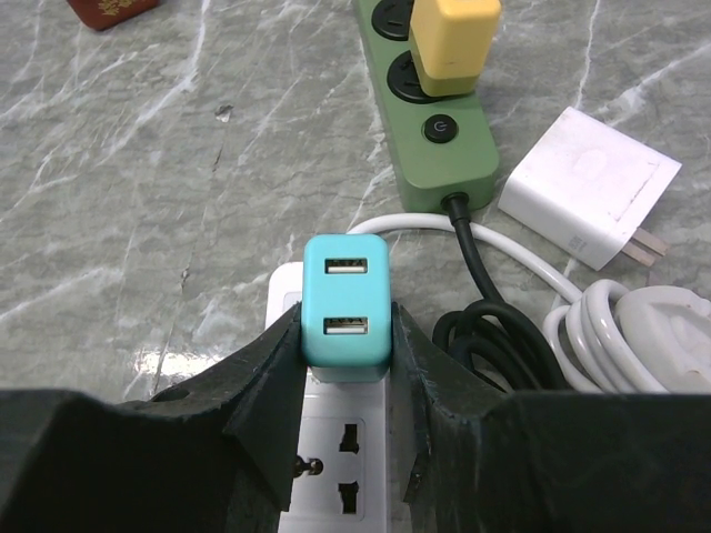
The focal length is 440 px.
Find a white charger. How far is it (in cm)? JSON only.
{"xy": [588, 187], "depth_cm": 18.7}
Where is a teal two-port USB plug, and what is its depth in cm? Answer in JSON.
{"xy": [346, 291], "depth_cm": 13.0}
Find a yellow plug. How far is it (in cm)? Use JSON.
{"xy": [452, 46], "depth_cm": 18.5}
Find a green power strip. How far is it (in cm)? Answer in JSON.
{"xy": [428, 111], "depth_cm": 21.5}
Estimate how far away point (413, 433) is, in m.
0.085
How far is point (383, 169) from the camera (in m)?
0.237
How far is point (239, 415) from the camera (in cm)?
7.5
